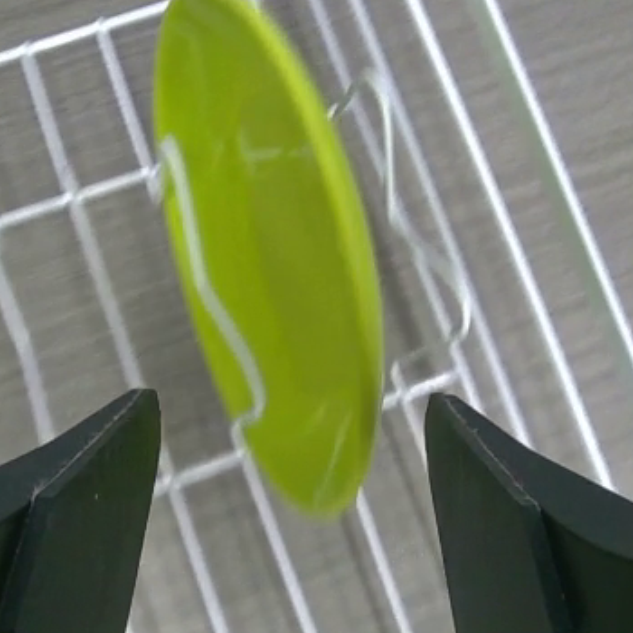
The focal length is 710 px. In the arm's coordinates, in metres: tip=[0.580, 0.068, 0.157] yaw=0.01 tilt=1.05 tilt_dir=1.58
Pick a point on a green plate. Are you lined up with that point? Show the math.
Green plate: pixel (324, 292)
Spot straight below the gripper: (289, 419)
Error right in the image ≈ 0.007 m
Error up in the image ≈ 0.026 m
Image right, in the arm's axes = (cos(yaw), sin(yaw)) = (cos(0.01), sin(0.01)) = (1.000, 0.010)
Image up, in the arm's axes = (-sin(yaw), cos(yaw)) = (-0.010, 1.000)
Move = error right × image right + error up × image up = 0.007 × (1.000, 0.010) + 0.026 × (-0.010, 1.000) = (0.007, 0.026) m
Target = tip + move = (0.580, 0.068) + (0.007, 0.026) = (0.587, 0.094) m
Distance to move = √(0.007² + 0.026²) = 0.027 m
Lined up (within 0.02 m)? 0.027 ≥ 0.02, so no
